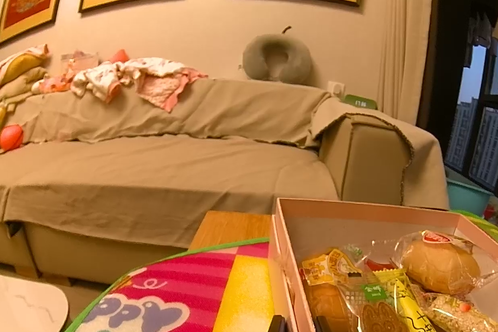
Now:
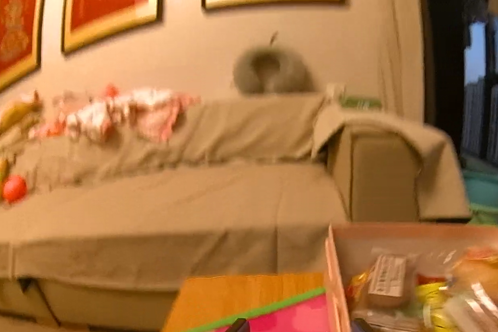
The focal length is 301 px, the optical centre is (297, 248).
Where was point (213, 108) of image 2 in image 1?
[220, 85]
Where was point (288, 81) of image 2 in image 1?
[293, 72]
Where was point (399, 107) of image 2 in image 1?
[394, 112]
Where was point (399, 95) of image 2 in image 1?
[397, 99]
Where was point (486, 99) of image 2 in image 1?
[476, 119]
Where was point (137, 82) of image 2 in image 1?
[148, 52]
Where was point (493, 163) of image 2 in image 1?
[475, 181]
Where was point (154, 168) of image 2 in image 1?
[154, 135]
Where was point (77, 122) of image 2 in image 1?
[85, 79]
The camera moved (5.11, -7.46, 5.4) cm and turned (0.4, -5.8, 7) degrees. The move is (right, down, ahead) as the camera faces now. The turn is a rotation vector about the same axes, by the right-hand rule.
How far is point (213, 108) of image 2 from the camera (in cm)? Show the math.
In image 1: (220, 85)
Lens distortion: too large to triangulate
Depth ≈ 114.6 cm
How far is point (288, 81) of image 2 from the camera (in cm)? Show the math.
In image 1: (293, 72)
Lens distortion: too large to triangulate
Depth ≈ 121.5 cm
